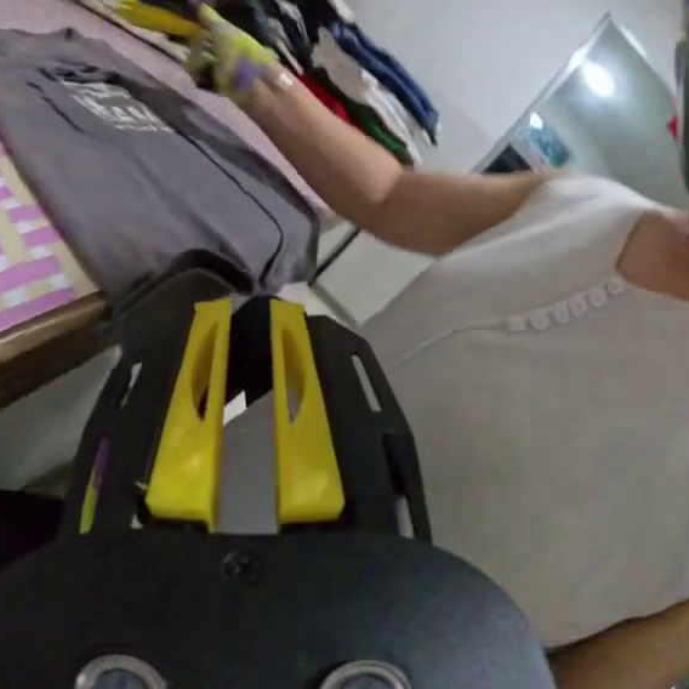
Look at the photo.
Which would the camera see as farther away: the spot at x=134, y=262 or the spot at x=506, y=92?
(a) the spot at x=506, y=92
(b) the spot at x=134, y=262
a
How much distance separates the camera from the spot at x=419, y=16?
(a) 164.0 centimetres
(b) 582.3 centimetres
(c) 309.0 centimetres
a
What distance is the spot at x=417, y=114 from the camera at?
(a) 102.9 centimetres
(b) 70.9 centimetres
a
Distance from the spot at x=134, y=262 to the spot at x=373, y=68?
(a) 97.3 centimetres
(b) 47.8 centimetres
a
At what distance from the camera does the spot at x=283, y=177 appear?
(a) 56.8 centimetres
(b) 32.9 centimetres
a
